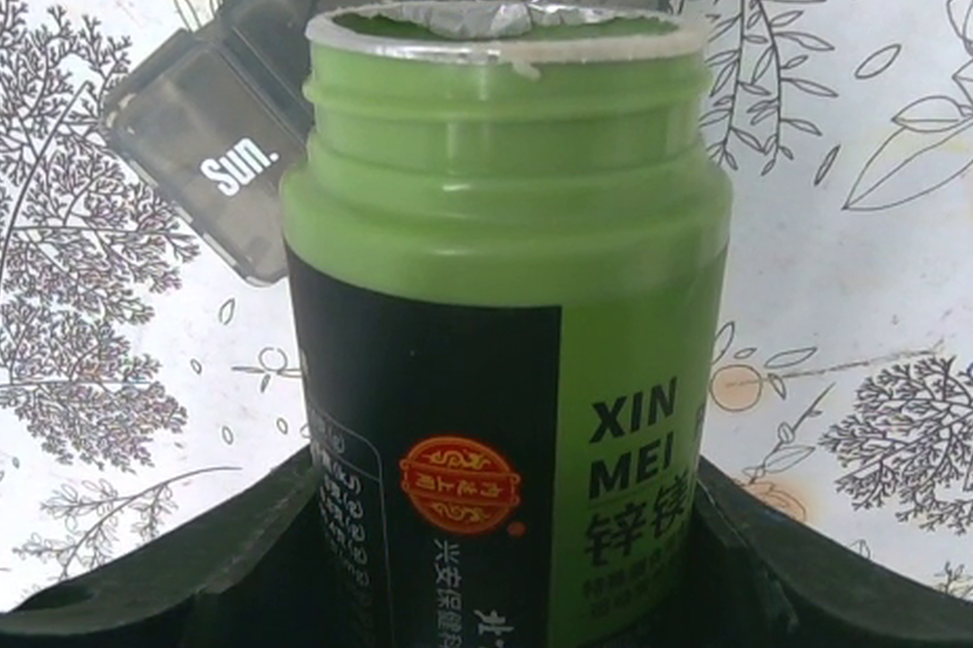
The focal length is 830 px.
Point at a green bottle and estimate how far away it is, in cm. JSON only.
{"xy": [489, 256], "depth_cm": 7.2}
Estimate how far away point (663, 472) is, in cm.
9.0
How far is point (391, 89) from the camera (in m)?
0.070
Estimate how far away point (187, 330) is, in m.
0.184
